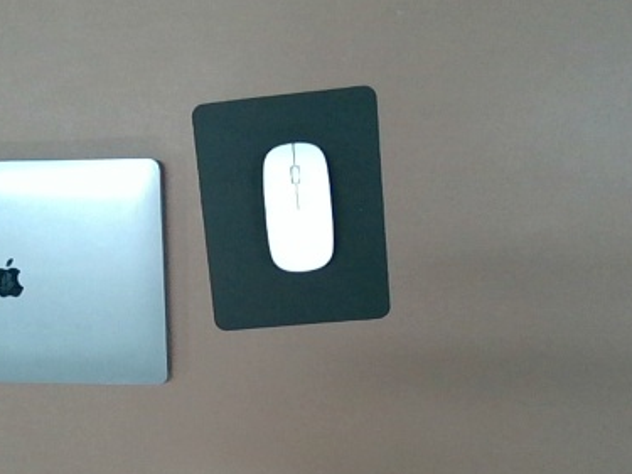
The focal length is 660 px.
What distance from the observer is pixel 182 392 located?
2.012 ft

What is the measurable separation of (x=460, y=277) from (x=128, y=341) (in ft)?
1.034

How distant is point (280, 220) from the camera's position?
581mm

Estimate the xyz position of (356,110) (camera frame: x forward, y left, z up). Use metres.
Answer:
(0.595, -0.034, 0.110)

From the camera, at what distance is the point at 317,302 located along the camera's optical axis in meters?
0.609

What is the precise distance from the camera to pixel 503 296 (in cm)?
61.4

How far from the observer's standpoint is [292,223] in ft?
1.912

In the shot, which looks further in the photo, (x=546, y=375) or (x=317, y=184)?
(x=546, y=375)

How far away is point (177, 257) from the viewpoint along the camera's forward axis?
0.602 metres

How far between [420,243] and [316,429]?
20.2 centimetres

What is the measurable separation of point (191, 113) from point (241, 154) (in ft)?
0.190

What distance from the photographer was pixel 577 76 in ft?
1.965

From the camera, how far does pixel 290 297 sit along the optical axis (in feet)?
1.995

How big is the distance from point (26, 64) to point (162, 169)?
155 millimetres

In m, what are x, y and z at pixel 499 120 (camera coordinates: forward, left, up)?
(0.600, -0.159, 0.100)

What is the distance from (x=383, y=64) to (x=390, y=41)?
2.0 cm

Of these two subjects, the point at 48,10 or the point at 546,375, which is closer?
the point at 48,10

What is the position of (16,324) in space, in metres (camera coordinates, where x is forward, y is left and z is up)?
(0.599, 0.289, -0.083)

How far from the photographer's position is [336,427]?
2.036ft

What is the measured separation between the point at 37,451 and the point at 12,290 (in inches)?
6.49
